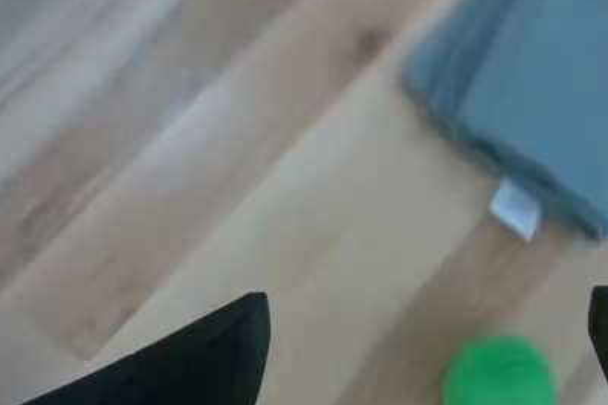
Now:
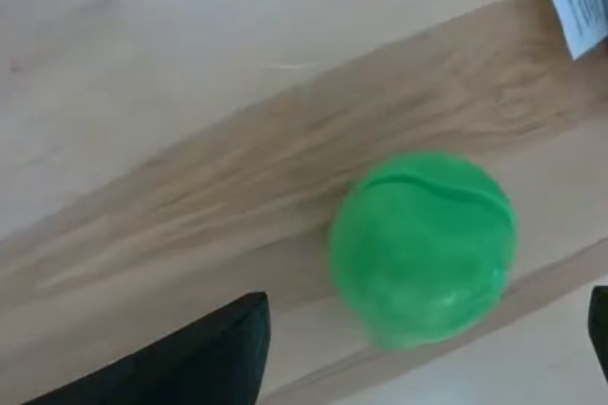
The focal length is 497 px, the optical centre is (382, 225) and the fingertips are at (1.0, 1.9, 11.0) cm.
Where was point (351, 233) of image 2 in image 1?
out of view
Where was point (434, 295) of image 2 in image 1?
out of view
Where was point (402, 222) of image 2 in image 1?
[483, 395]
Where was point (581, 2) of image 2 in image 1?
[516, 203]
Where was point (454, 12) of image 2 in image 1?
[449, 252]
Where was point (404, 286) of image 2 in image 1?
out of view
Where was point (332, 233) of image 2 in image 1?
out of view
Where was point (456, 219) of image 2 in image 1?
[511, 380]
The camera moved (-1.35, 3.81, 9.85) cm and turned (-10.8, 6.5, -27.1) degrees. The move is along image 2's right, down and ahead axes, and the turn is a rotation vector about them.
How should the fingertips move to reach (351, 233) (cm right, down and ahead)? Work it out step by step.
Match in image 1: out of view, so can't triangulate
Estimated depth ~ 12.1 cm
Right of the camera = (x - centre x) * depth / focal length = (351 - 382) * 12.1 / 497 = -0.8 cm
Down from the camera = (y - centre y) * depth / focal length = (233 - 225) * 12.1 / 497 = 0.2 cm
Offset = (right, down, depth) - fingertips = (-0.8, 0.2, 12.1) - (1.0, 1.9, 11.0) = (-1.8, -1.7, 1.1) cm
Between the fingers? no
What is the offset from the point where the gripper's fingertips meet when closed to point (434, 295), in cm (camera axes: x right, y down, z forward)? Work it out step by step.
Match in image 1: out of view, so can't triangulate
Estimated depth ~ 11.9 cm
Right of the camera = (x - centre x) * depth / focal length = (434 - 382) * 11.9 / 497 = 1.2 cm
Down from the camera = (y - centre y) * depth / focal length = (295 - 225) * 11.9 / 497 = 1.7 cm
Offset = (right, down, depth) - fingertips = (1.2, 1.7, 11.9) - (1.0, 1.9, 11.0) = (0.2, -0.2, 0.9) cm
Between the fingers? maybe
